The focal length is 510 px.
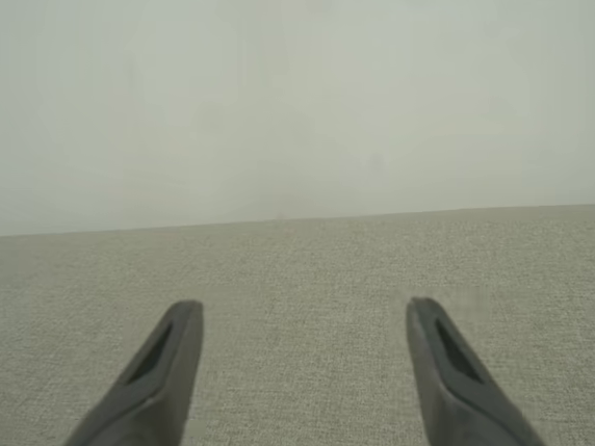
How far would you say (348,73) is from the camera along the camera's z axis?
551 millimetres

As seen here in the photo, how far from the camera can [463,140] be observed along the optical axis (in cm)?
54.9

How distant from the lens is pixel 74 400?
265 mm

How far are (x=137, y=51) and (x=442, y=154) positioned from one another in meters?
0.351

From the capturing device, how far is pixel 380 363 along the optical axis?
9.90 inches

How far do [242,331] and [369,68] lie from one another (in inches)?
13.73

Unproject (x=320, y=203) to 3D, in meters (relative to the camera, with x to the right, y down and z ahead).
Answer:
(0.029, -0.023, 0.617)

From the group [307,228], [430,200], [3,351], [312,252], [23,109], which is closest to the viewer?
[3,351]

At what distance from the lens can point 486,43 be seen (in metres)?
0.509

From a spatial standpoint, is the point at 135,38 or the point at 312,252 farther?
the point at 135,38

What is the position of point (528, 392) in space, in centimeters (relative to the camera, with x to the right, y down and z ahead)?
(10.6, 7.7, 21.7)

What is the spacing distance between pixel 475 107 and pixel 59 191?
528 millimetres

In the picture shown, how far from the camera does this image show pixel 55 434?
0.808 feet

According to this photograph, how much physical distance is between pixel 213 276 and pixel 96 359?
0.102 m

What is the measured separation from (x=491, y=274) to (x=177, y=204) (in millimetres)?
450

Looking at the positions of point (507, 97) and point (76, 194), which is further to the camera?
point (76, 194)

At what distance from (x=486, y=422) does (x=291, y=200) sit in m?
0.553

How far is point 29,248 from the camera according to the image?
1.594ft

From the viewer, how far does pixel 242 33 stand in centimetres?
56.3

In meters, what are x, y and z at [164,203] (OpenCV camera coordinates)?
(-0.167, -0.024, 0.668)

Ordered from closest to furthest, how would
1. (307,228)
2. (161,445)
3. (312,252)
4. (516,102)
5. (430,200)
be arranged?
(161,445)
(312,252)
(307,228)
(516,102)
(430,200)

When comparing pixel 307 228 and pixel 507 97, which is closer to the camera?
pixel 307 228

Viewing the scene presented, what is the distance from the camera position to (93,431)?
0.075m
